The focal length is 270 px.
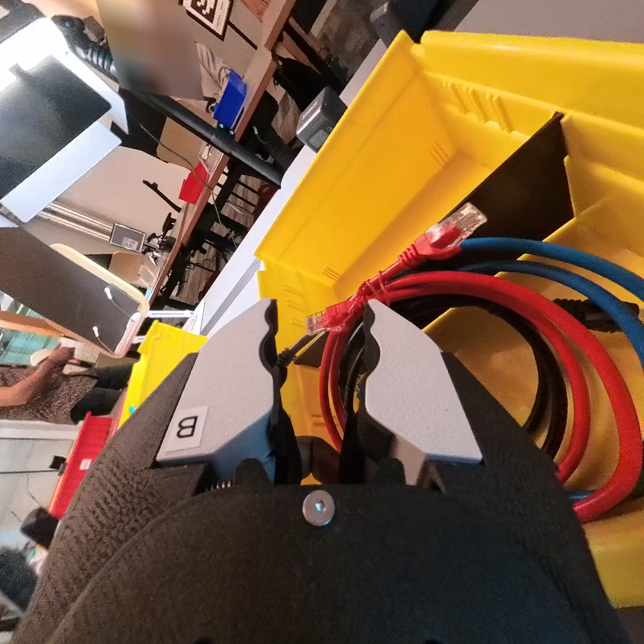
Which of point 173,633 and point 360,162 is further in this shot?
point 360,162

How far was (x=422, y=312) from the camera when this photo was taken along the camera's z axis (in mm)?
151

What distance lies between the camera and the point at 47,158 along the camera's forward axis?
1.198 ft

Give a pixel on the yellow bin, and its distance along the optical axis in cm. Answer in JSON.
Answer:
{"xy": [366, 181], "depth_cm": 25.2}

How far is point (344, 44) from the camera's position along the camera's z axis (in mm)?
2482

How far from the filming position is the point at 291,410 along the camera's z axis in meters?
0.176

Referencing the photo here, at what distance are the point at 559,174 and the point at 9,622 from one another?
450.6 centimetres

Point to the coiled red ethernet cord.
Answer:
(522, 289)

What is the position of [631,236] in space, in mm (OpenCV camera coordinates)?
(151, -42, 131)

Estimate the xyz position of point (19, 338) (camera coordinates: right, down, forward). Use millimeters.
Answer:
(-5061, 284, 4527)

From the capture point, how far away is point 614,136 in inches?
4.00

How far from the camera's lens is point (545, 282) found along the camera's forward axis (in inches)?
6.33

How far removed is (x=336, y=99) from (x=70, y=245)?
19.643 ft

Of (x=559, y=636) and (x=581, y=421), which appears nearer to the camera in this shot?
(x=559, y=636)

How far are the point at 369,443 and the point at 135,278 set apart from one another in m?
2.857

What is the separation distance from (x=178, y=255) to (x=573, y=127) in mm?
2352

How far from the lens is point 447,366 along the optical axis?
0.086 meters

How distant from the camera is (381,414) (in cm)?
7.1

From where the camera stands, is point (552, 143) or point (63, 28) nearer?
point (552, 143)
